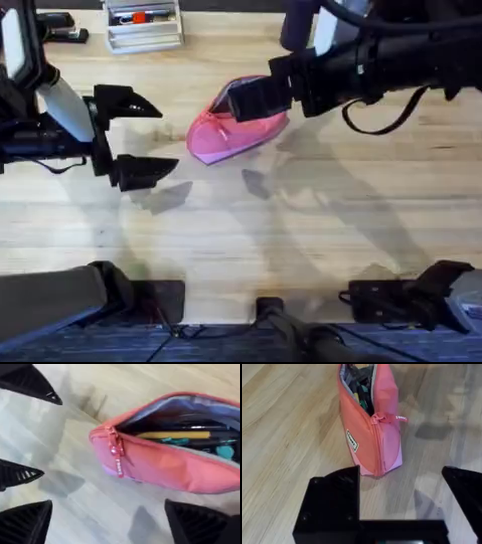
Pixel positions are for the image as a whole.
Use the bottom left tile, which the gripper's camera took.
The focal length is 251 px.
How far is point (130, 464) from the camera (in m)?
0.333
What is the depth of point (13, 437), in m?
0.509
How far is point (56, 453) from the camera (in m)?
0.465
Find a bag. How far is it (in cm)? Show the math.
Pixel: (183, 467)
Opposite edges: (171, 487), (184, 391)
Apparent span = sqrt((184 - 171)**2 + (487 - 391)**2) = 97 px
Actual span ~ 11.8 cm
Depth = focal length * actual span / apparent span = 251 * 11.8 / 97 = 30.5 cm
